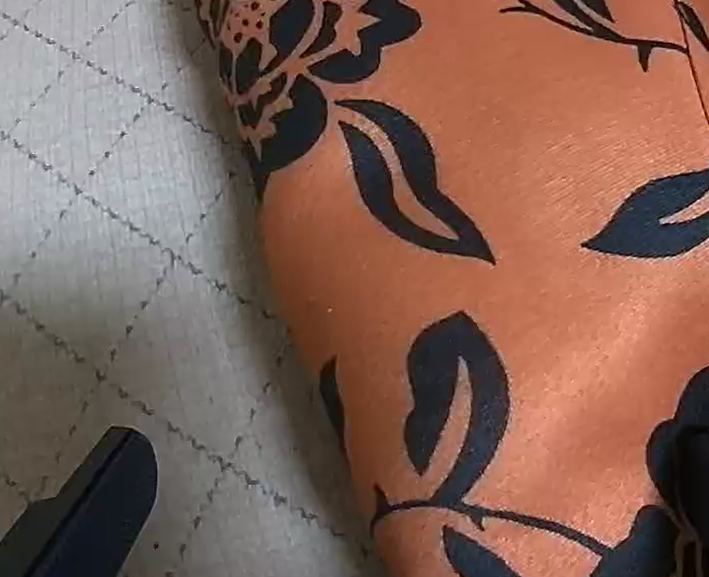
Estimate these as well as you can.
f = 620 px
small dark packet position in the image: small dark packet not visible
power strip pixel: power strip not found
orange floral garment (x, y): (569, 186)
